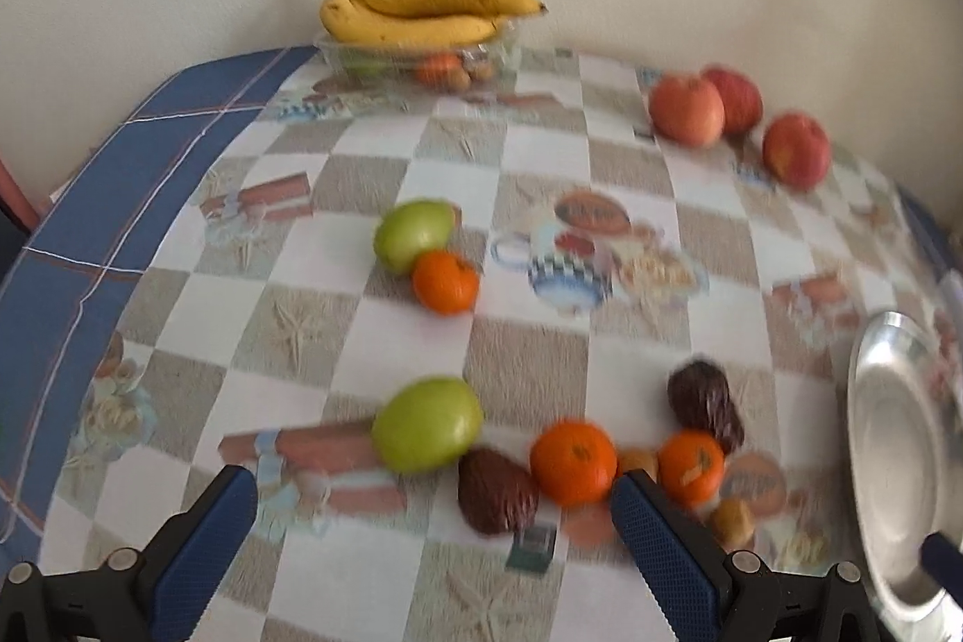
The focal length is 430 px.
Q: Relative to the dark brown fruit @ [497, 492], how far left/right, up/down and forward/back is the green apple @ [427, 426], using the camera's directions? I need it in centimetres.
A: left by 2.7 centimeters, up by 2.5 centimeters, forward by 1.2 centimeters
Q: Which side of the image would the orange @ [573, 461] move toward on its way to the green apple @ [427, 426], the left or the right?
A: left
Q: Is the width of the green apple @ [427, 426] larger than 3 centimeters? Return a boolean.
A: true
